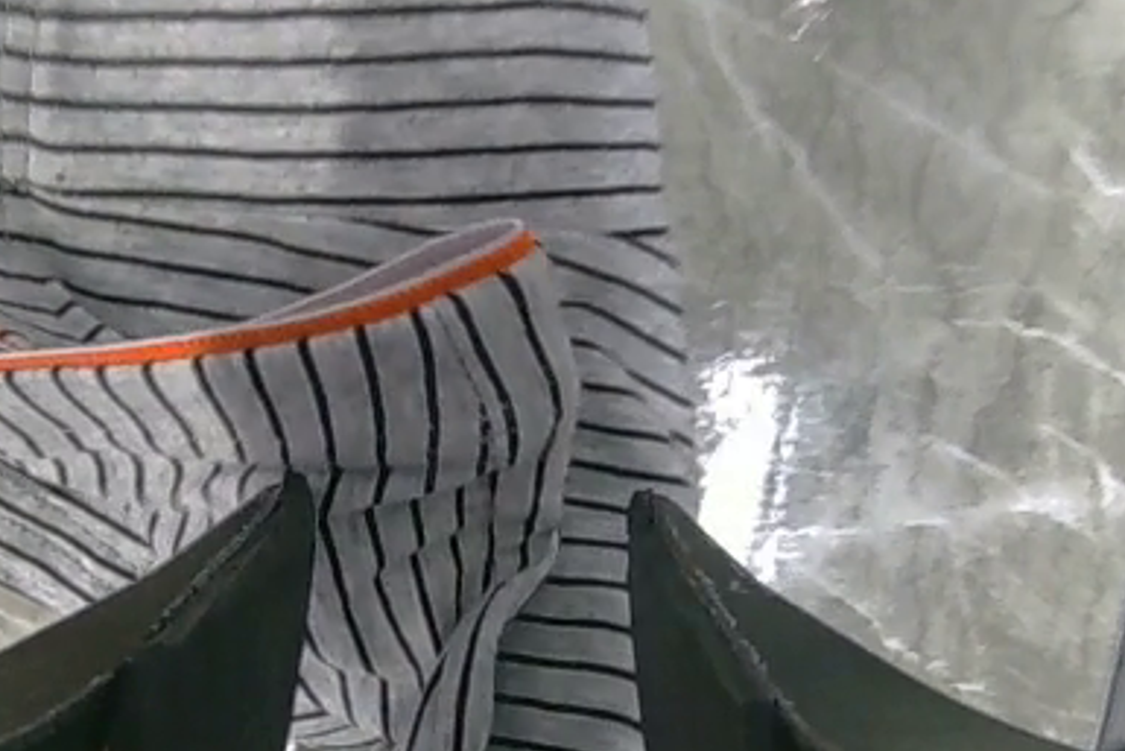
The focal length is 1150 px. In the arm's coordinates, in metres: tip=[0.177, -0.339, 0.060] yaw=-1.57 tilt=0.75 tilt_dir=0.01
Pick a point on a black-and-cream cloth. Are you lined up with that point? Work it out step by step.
Black-and-cream cloth: pixel (170, 77)
Spot straight below the gripper: (472, 492)
Offset right in the picture ~ -0.044 m
Offset up in the picture ~ 0.058 m
Picture right, in the arm's axes = (cos(yaw), sin(yaw)) = (cos(-1.57), sin(-1.57)) = (0.001, -1.000)
Picture up, in the arm's axes = (-sin(yaw), cos(yaw)) = (1.000, 0.001)
Move = offset right * picture right + offset up * picture up = -0.044 * (0.001, -1.000) + 0.058 * (1.000, 0.001) = (0.058, 0.044) m
Goal = tip + move = (0.177, -0.339) + (0.058, 0.044) = (0.235, -0.295) m
Length of the move = sqrt(0.058**2 + 0.044**2) = 0.073 m
Lined up (within 0.02 m)? 0.073 >= 0.02, so no
